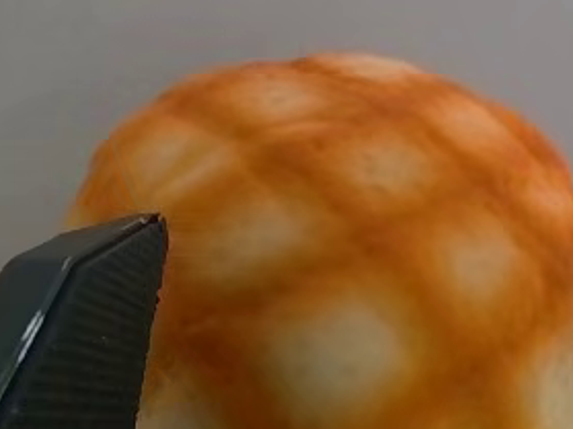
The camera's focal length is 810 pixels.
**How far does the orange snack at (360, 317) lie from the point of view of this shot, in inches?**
3.9 in

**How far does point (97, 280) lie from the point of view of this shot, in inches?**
3.2 in

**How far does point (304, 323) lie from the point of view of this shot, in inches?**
4.0 in

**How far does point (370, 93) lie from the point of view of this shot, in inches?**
5.0 in

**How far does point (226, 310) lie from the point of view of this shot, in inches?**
4.1 in

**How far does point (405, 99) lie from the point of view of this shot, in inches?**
4.9 in

